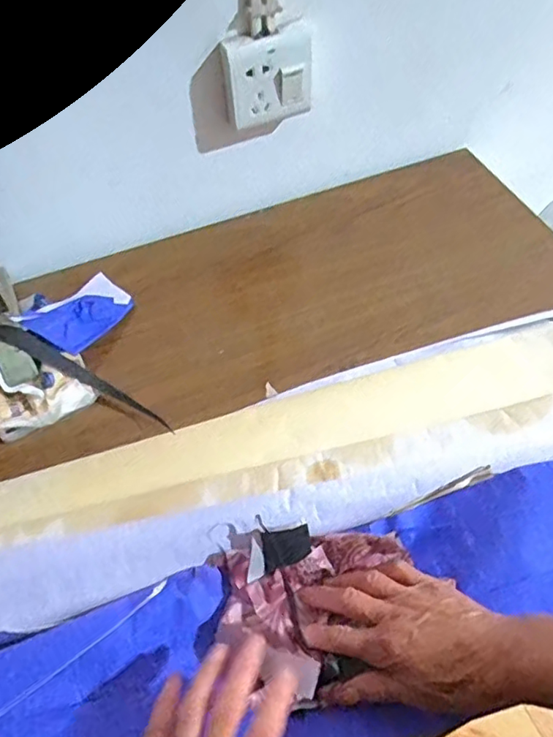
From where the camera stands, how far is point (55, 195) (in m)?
0.749

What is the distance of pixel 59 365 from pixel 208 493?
0.193 m

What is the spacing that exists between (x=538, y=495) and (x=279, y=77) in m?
0.434

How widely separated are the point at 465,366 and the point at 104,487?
340 mm

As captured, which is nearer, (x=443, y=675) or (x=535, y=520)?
(x=443, y=675)

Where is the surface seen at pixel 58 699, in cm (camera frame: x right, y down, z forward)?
(-15.2, 23.1, 40.1)

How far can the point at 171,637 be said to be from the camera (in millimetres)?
424

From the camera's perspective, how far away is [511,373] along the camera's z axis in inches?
21.20

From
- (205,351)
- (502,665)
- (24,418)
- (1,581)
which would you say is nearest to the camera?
(502,665)

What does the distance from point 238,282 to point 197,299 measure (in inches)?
1.97

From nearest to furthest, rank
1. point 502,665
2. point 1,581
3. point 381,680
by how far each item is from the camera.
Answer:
1. point 502,665
2. point 381,680
3. point 1,581

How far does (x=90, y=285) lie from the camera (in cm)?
61.3

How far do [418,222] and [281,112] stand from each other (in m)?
0.196

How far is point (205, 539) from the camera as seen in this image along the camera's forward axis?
442 millimetres

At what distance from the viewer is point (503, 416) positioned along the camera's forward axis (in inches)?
19.65

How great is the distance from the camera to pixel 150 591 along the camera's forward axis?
0.434 m

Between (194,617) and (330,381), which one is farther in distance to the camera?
(330,381)

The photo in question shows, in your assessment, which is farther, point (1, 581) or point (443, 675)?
point (1, 581)

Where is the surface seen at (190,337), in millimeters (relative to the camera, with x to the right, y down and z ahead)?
(-88, -32, 591)

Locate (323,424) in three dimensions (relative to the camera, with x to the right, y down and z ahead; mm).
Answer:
(41, 49, 500)

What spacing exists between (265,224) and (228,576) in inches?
15.80

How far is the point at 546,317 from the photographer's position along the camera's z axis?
577 millimetres

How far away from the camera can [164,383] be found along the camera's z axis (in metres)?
0.555
